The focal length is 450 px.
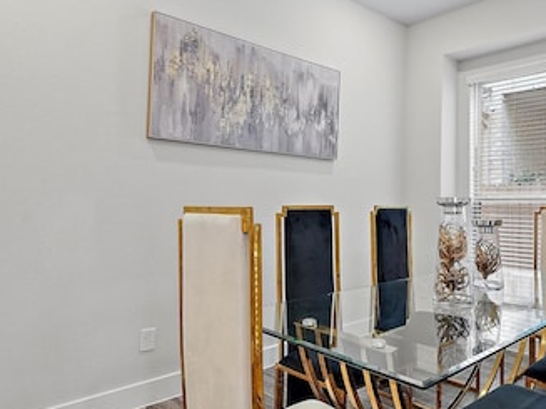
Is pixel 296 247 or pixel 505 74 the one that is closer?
pixel 296 247

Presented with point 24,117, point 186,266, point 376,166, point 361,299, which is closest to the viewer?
point 186,266

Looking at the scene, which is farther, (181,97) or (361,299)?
(181,97)

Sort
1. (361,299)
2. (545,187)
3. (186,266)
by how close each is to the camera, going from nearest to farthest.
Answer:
(186,266), (361,299), (545,187)

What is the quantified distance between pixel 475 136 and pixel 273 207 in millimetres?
2035

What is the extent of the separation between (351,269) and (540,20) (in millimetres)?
2445

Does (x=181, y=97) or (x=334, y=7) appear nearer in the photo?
(x=181, y=97)

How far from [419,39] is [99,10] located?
268 cm

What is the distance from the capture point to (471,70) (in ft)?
12.5

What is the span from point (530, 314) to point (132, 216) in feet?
7.03

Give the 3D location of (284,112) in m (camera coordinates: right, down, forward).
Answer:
(0.11, -0.65, 3.28)

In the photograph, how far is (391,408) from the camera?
2.39 m

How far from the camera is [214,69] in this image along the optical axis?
297 centimetres

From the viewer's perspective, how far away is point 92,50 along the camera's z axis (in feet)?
8.70

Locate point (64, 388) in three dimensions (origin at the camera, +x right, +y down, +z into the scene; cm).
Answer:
(-101, 94, 255)

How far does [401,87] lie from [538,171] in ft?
4.90

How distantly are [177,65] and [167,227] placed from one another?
3.14 feet

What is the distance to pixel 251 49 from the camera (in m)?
3.13

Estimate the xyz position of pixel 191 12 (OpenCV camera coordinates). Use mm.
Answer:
(-460, -1173, 2954)

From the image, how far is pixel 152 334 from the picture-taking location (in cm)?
281

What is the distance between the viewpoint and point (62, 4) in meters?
2.58

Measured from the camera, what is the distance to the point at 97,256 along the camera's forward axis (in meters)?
2.65

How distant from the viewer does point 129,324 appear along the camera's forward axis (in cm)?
274
